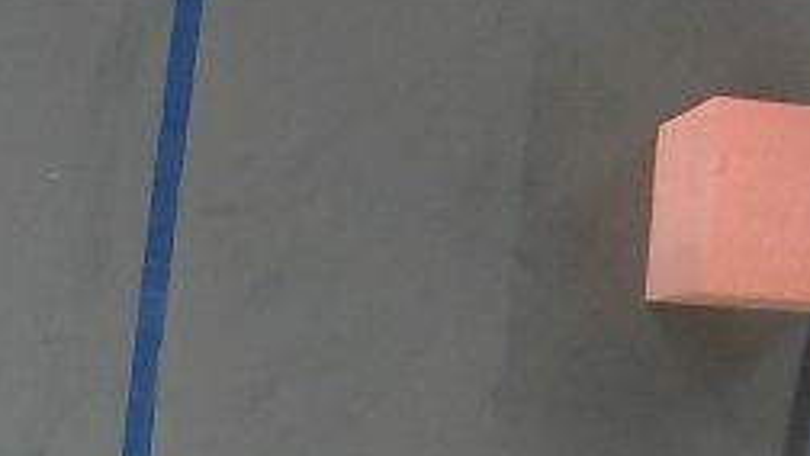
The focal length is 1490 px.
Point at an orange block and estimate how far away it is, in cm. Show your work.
Pixel: (769, 191)
Endpoints: (763, 305), (774, 103)
Size in pixels = sqrt((774 - 763)^2 + (305 - 103)^2) = 202 px
Actual size: about 6.4 cm
Distance from the camera = focal length * actual size / size in pixels = 1490 * 6.4 / 202 = 47.2 cm
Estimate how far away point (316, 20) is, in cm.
52.5
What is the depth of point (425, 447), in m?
0.529
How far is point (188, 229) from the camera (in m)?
0.527
